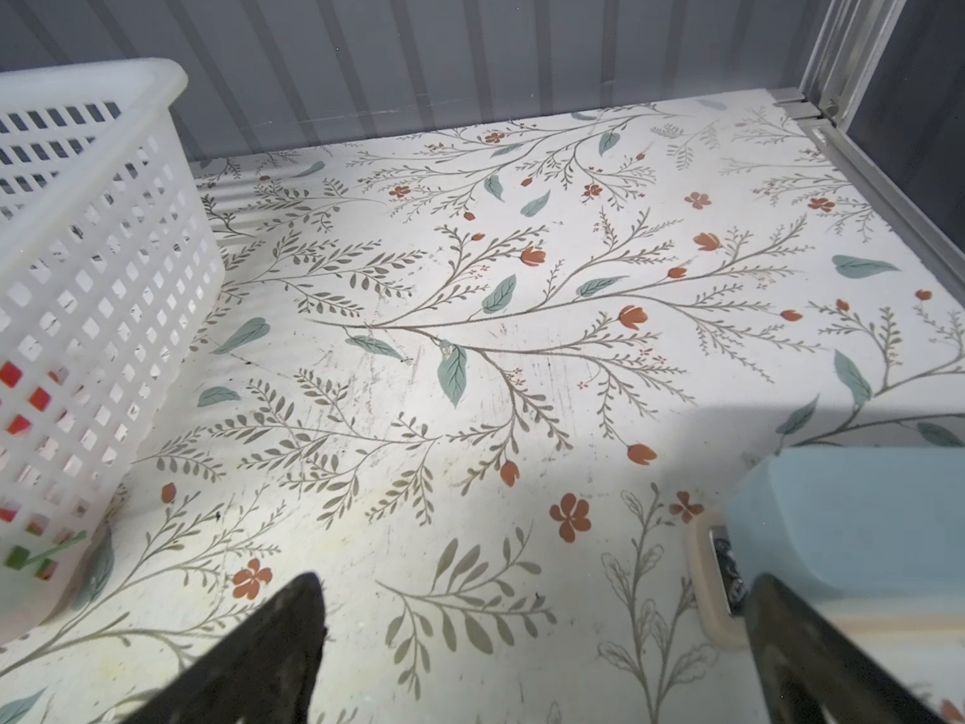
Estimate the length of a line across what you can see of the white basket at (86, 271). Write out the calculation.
Real size: about 21.0 cm
Opposite edges: (85, 65), (85, 549)
Apparent size = 549 - 65 = 484 px
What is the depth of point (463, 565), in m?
0.16
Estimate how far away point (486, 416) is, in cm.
19.9
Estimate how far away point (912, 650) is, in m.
0.14
